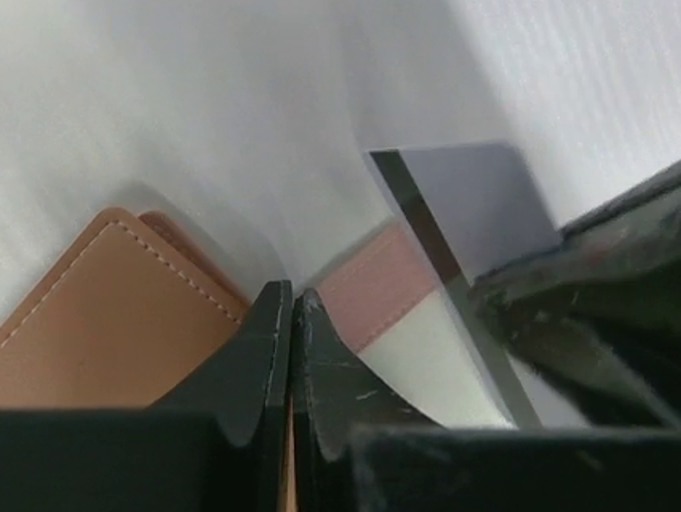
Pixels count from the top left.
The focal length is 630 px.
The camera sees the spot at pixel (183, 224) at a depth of 0.14 meters.
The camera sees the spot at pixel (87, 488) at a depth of 0.03 meters.
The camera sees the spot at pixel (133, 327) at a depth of 0.13 meters.
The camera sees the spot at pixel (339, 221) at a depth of 0.15 meters.
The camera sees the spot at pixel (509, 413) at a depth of 0.17 meters.
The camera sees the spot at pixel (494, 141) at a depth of 0.15 meters.
